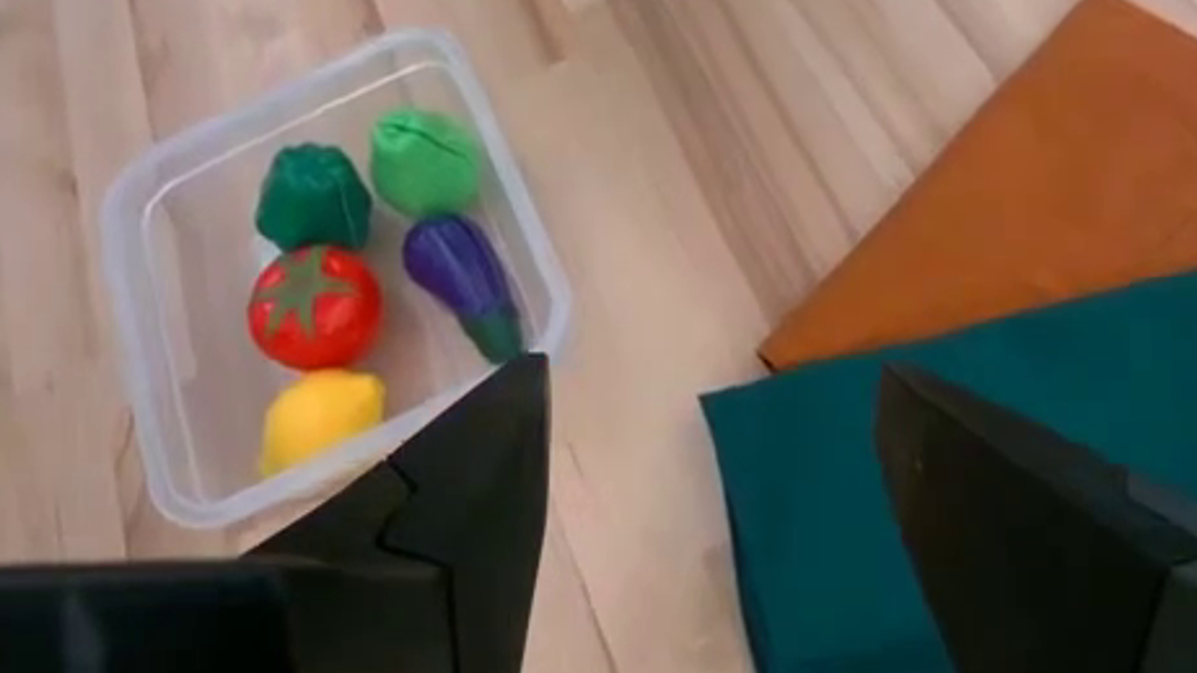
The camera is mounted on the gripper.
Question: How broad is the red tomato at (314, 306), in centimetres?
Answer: 5.3

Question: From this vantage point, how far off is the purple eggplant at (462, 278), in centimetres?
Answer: 35.2

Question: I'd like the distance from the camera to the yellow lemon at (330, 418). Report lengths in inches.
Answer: 13.0

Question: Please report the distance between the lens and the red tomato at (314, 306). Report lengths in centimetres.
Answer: 34.1

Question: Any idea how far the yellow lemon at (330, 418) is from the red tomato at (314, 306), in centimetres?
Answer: 4.5

